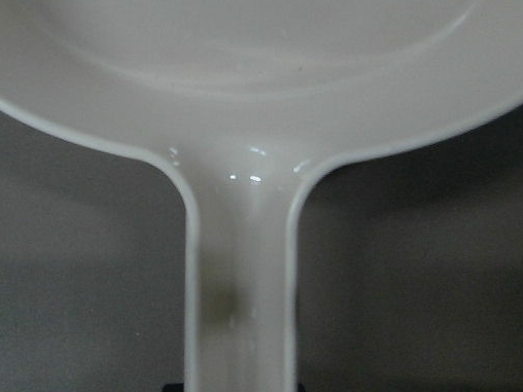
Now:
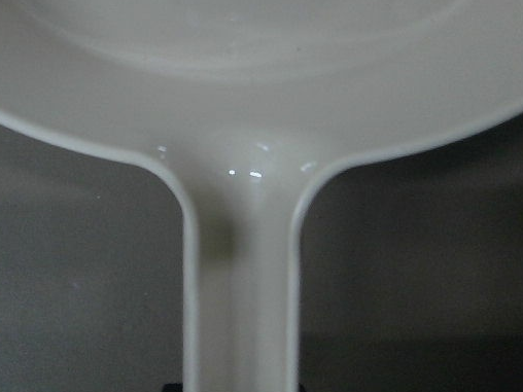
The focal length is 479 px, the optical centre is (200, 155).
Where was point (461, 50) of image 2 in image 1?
out of view
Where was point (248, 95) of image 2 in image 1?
[405, 72]
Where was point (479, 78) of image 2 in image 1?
out of view
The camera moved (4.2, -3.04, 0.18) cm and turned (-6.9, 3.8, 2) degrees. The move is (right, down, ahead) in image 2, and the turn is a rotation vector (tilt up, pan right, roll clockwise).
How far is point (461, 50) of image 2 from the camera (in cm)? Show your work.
Same point in image 1: out of view, so can't triangulate
Depth: about 15.7 cm
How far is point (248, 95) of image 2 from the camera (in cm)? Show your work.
Same point in image 1: (405, 72)
Lens distortion: small
Without the rotation = (405, 72) rotated by (6.9, -3.8, -2) degrees = (370, 7)
Disparity in x = 370 - 248 = 122 px
Pixels from centre = 370 - 200 = 170 px
Depth = (focal length * move right - pixels from centre * move ahead) / disparity = (479 * 4.2 - 170 * 0.18) / 122 = (2011.8 - 30.6) / 122 = 1981.2 / 122 = 16.2 cm
